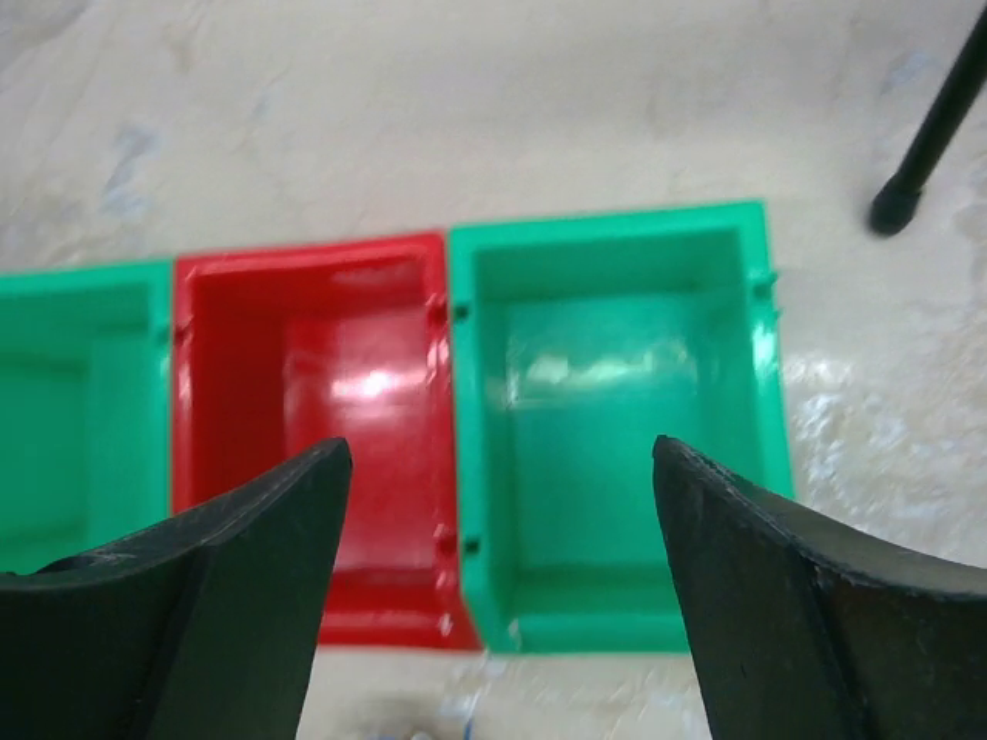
Someone sharing the camera's viewpoint is told to glance toward the red bin near (x=306, y=346). With 12 o'clock straight ahead, should they glance nearer 9 o'clock or 3 o'clock?
[A] 9 o'clock [B] 3 o'clock
=> [A]
If only the right half of the picture were kept, would the part of the red bin near (x=306, y=346) be cropped out?
[A] yes [B] no
=> [A]
